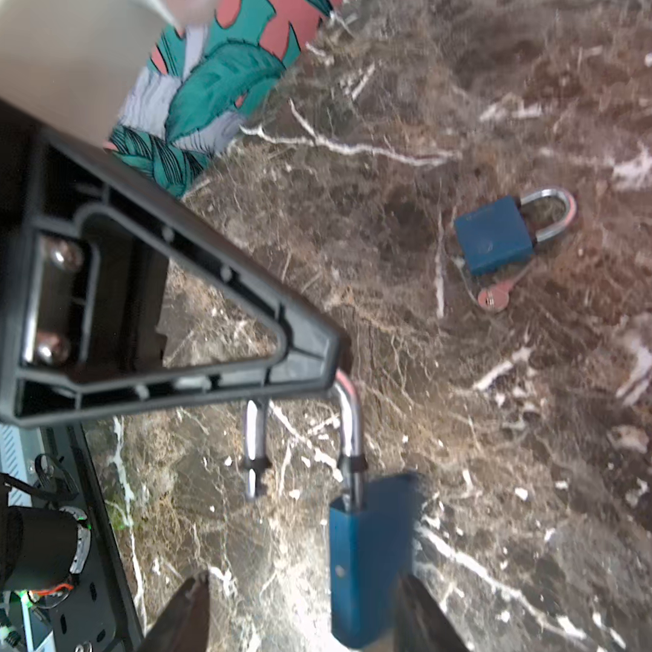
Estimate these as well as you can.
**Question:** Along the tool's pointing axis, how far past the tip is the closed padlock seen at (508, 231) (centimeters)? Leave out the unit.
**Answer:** 21.2

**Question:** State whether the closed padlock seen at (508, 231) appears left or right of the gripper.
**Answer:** right

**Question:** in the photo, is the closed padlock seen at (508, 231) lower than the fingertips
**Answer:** no

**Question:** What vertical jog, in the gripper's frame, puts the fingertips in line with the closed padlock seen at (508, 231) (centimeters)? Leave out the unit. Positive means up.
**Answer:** 4.1

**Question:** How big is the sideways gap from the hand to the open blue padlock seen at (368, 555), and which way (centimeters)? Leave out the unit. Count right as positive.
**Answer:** 1.9

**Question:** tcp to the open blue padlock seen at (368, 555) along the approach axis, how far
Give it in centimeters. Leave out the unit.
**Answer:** 0.9

